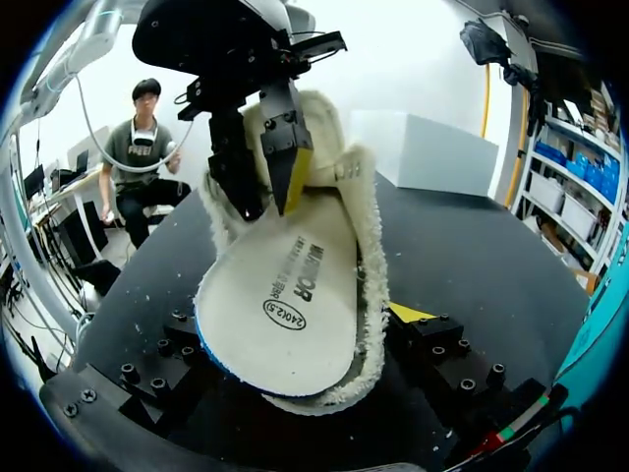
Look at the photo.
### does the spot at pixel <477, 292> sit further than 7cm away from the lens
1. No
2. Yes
2. Yes

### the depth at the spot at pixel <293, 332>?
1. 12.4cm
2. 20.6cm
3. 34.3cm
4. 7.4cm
4. 7.4cm

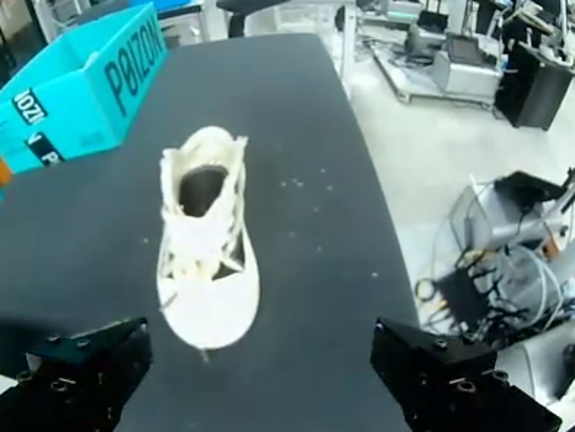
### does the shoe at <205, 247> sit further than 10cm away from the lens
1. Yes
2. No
1. Yes

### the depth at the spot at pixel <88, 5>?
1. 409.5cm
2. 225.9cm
2. 225.9cm

